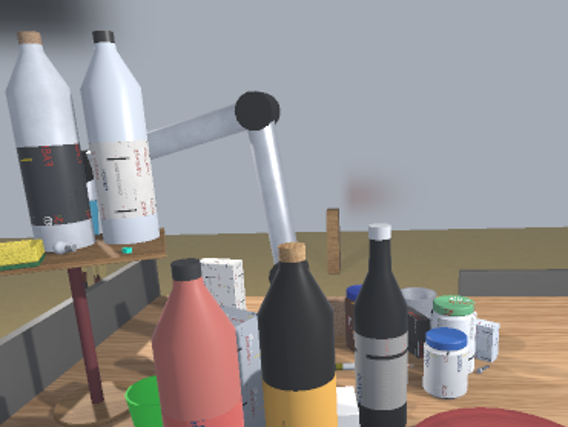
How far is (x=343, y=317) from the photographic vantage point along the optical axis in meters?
1.055

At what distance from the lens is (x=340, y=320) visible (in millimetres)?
1057

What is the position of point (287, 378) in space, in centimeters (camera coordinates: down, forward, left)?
(18.2, 54.6, -0.4)

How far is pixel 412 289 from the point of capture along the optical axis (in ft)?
3.608

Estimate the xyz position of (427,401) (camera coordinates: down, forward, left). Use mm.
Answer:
(301, 786, -230)

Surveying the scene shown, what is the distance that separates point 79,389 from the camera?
883mm

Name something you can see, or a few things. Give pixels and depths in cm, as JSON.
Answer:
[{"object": "sponge", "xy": [2, 257], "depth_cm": 67.7}, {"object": "bottle", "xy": [48, 148], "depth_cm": 75.4}, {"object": "jar", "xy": [445, 363], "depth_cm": 77.2}]

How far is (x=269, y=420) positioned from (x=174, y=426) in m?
0.119

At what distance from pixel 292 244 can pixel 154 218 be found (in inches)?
13.42

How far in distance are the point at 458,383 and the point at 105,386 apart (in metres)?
0.606

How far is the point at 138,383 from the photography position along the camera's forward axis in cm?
68.6

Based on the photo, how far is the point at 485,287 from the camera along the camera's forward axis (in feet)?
7.477

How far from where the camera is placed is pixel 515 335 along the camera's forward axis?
39.76 inches

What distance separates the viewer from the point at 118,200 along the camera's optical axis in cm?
78.8
